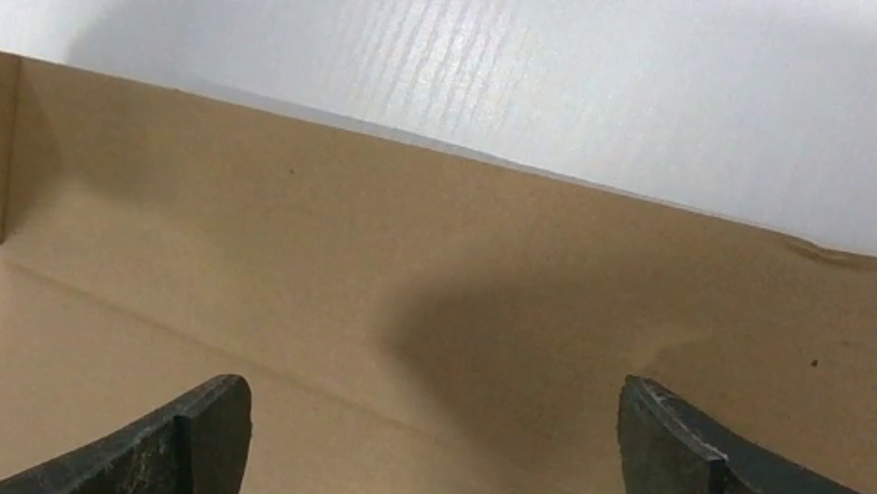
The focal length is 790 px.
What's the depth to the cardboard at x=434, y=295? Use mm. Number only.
170

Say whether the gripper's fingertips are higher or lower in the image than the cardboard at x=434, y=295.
lower

